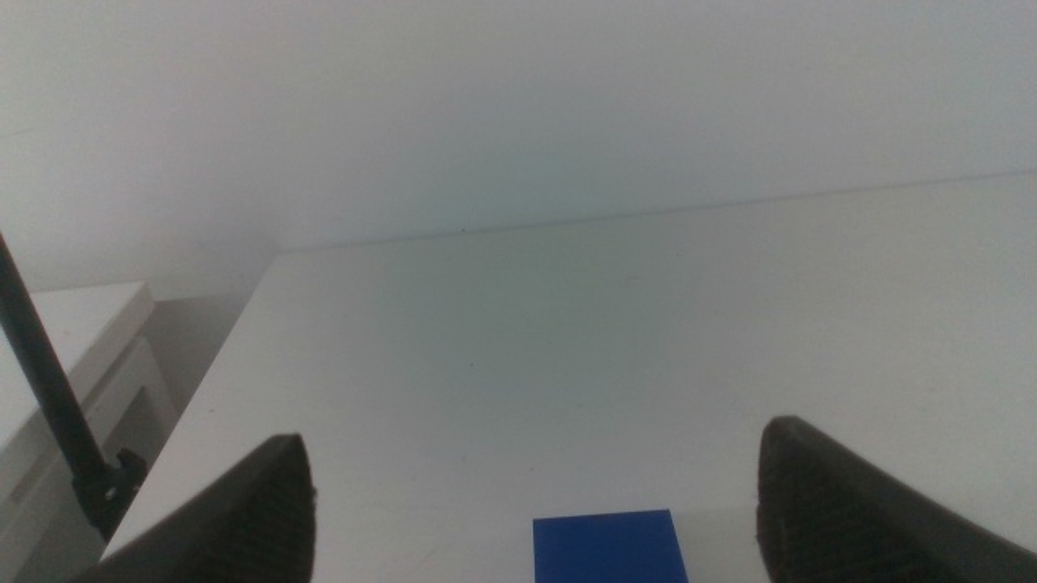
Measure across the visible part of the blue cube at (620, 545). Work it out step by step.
True span ~ 5.0 cm
Edges: (533, 545), (678, 545)
Span in pixels = 678 - 533 = 145 px
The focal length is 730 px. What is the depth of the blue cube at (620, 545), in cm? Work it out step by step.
Depth = focal length * true span / span in pixels = 730 * 5.0 / 145 = 25.2 cm
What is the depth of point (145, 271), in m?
0.644
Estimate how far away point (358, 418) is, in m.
0.424
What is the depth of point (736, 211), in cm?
61.7
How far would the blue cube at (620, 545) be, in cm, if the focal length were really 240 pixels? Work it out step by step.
Depth = focal length * true span / span in pixels = 240 * 5.0 / 145 = 8.3 cm
